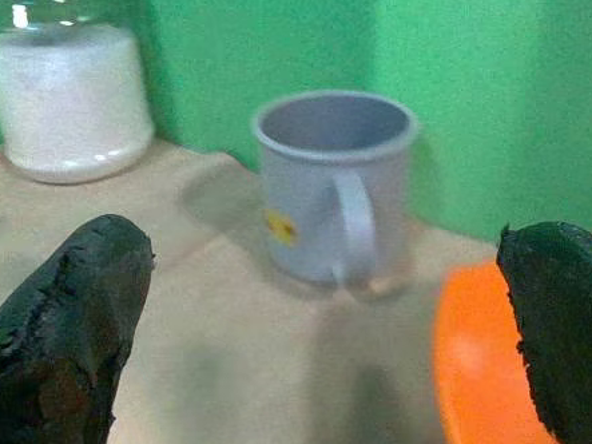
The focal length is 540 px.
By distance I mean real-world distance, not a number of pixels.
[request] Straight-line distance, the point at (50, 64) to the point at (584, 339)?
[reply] The distance is about 36.6 cm.
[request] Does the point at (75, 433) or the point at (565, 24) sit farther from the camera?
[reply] The point at (565, 24) is the farther one.
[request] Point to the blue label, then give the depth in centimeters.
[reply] I can't tell, because I don't see any blue label.
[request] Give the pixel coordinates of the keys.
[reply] I don't see the keys anywhere in the frame.
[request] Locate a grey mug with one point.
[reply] (338, 185)
